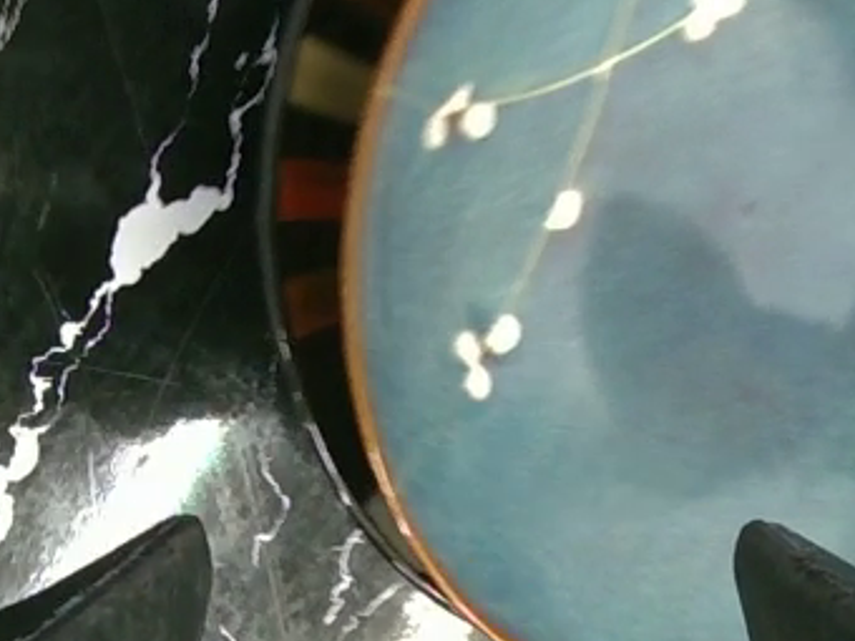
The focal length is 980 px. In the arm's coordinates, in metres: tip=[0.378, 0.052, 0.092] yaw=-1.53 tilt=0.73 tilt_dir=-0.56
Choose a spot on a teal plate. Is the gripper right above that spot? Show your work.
Teal plate: pixel (728, 252)
Going straight down, the gripper lands at: (376, 453)
Offset right in the picture ≈ 0.099 m
Offset up in the picture ≈ 0.032 m
Picture right, in the arm's axes = (cos(yaw), sin(yaw)) = (cos(-1.53), sin(-1.53)) = (0.041, -0.999)
Picture up, in the arm's axes = (-sin(yaw), cos(yaw)) = (0.999, 0.041)
Move = offset right × picture right + offset up × picture up = 0.099 × (0.041, -0.999) + 0.032 × (0.999, 0.041) = (0.036, -0.098) m
Goal = tip + move = (0.378, 0.052) + (0.036, -0.098) = (0.414, -0.046) m
Length of the move = √(0.036² + (-0.098)²) = 0.104 m
Lined up (within 0.02 m)? 0.104 ≥ 0.02, so no
